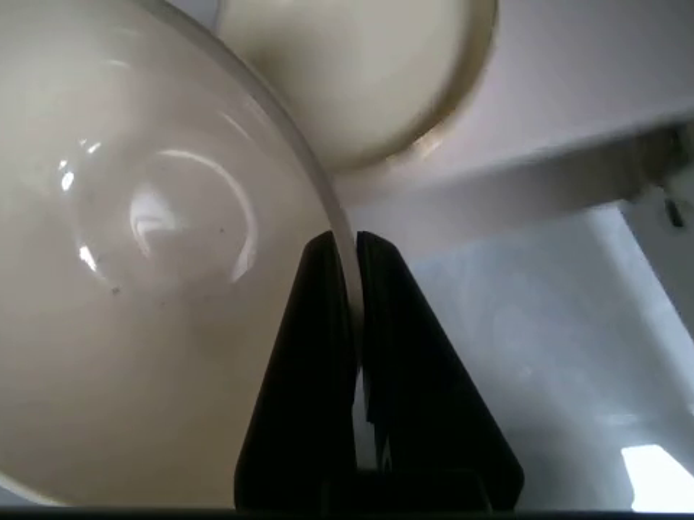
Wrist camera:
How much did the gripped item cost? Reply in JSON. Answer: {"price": null, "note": "can't tell from the photo"}
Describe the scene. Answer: A black two-fingered gripper is holding the rim of a large, glossy cream bowl. Another round cream dish sits behind it on a pale surface. A shiny grey area with a bright reflection is at the lower right.
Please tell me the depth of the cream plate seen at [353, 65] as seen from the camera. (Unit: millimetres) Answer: 276
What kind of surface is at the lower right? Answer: A smooth, shiny grey surface
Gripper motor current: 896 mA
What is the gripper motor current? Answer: 896 mA
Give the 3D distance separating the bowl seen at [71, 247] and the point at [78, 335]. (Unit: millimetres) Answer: 37
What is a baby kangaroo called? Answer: A joey
